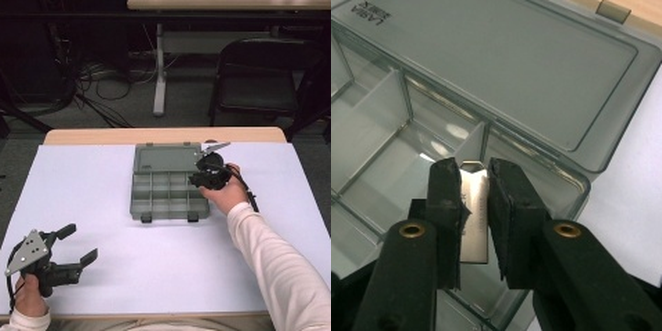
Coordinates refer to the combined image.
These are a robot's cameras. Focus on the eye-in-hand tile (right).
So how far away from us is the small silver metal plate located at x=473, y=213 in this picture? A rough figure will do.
4 inches
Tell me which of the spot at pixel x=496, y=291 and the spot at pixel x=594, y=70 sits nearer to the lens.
The spot at pixel x=496, y=291
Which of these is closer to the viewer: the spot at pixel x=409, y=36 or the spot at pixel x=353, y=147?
The spot at pixel x=353, y=147
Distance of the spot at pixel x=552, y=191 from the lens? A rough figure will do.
6 inches
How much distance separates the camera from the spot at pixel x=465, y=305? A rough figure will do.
5 inches
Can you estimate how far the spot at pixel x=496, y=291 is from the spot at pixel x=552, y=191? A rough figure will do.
2 inches
